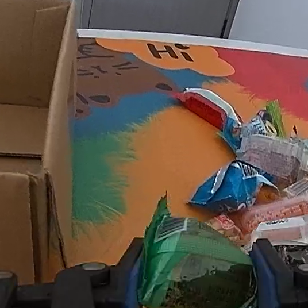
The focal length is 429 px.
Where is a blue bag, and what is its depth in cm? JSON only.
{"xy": [231, 185], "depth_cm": 28.0}
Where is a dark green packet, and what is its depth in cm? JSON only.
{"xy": [202, 280], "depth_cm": 12.7}
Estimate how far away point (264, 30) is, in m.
1.80
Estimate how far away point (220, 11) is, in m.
2.04
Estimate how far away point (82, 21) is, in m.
1.86
